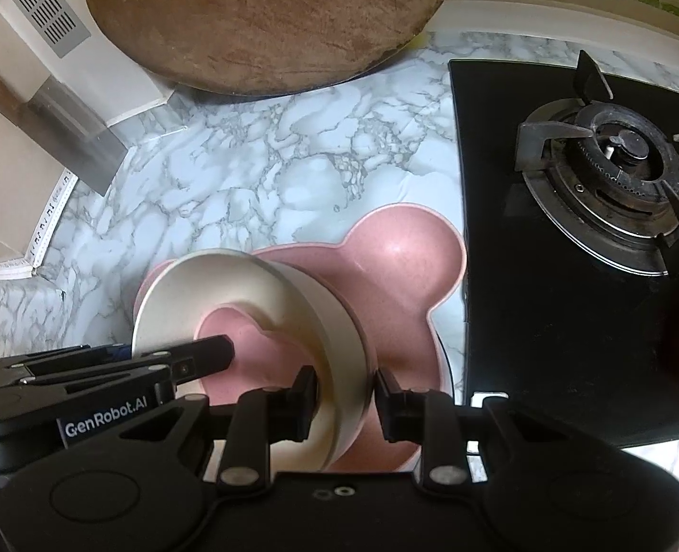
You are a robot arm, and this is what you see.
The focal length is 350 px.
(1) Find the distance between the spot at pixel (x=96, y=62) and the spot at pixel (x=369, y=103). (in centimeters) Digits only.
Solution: 37.1
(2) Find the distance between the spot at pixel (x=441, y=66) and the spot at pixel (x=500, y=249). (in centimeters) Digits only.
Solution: 25.9
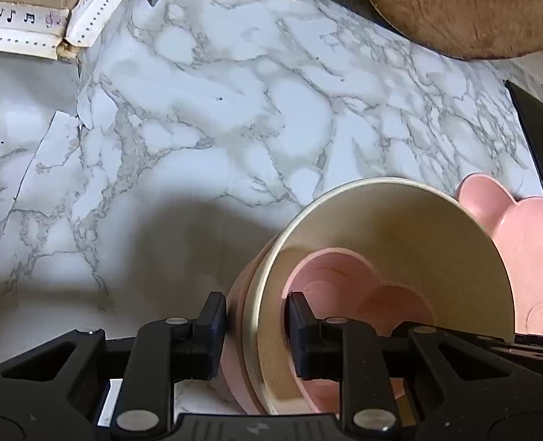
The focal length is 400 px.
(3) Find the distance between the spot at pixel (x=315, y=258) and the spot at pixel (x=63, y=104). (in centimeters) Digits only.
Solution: 18.7
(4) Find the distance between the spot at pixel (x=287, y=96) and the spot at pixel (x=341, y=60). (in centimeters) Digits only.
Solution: 9.8
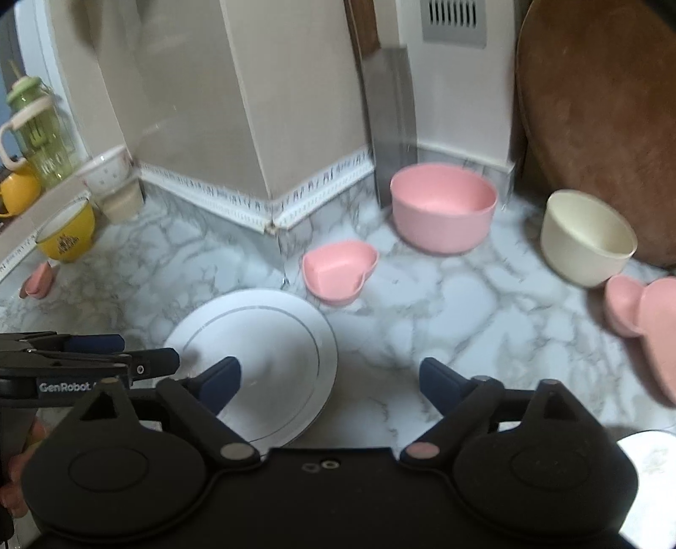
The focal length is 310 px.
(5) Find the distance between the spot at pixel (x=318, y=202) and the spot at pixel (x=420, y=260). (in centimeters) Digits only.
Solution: 11.7
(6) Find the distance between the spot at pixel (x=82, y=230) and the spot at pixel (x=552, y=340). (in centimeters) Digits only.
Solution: 66.1
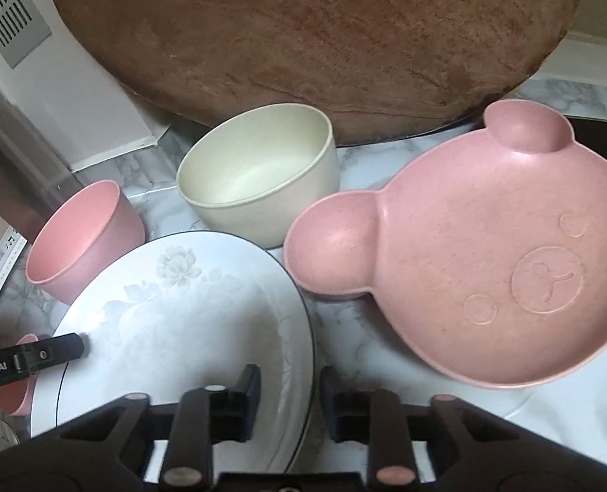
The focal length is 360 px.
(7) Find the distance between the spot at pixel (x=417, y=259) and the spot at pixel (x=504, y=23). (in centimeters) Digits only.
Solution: 18.2
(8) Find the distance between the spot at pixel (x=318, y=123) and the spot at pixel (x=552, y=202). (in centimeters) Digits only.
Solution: 16.8
